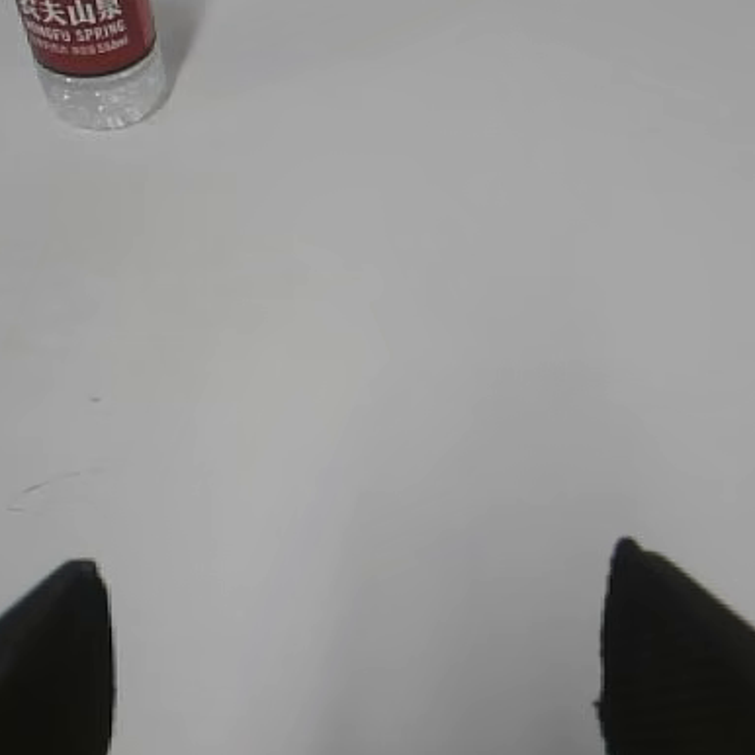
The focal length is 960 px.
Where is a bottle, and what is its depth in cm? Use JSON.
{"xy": [94, 42], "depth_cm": 45.3}
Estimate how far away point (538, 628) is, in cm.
34.3
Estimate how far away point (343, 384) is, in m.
0.405
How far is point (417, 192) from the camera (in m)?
0.472
